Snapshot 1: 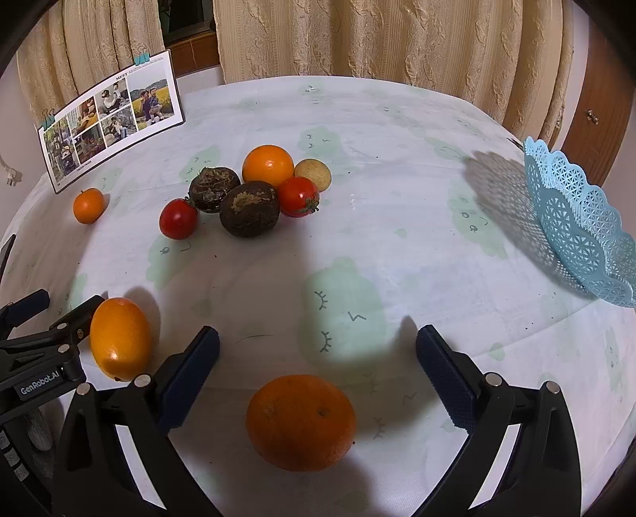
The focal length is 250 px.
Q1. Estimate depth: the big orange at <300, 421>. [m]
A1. roughly 0.065m

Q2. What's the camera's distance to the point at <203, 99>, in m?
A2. roughly 0.339m

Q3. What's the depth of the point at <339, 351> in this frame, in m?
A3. roughly 0.109m

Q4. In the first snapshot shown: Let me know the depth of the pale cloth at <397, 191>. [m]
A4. roughly 0.178m

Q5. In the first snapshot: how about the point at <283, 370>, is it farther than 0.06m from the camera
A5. yes

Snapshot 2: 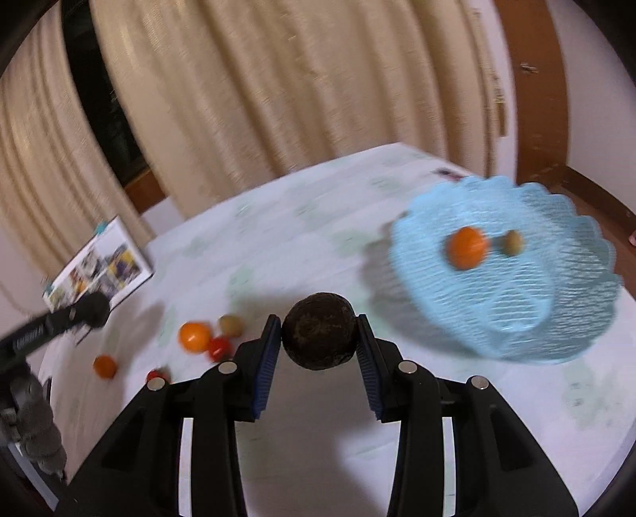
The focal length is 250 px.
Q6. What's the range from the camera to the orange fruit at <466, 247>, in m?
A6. roughly 0.187m

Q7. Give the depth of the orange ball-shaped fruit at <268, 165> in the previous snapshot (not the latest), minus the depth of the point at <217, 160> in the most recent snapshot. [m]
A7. -0.430m

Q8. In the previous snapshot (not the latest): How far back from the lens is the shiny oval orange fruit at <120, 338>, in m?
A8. roughly 0.080m

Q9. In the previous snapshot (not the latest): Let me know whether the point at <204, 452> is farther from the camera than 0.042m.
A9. yes

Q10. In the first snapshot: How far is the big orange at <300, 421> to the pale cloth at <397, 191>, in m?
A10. roughly 0.169m

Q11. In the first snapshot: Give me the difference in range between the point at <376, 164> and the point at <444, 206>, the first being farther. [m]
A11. roughly 0.032m

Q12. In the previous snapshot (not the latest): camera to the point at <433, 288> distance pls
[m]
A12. roughly 0.127m

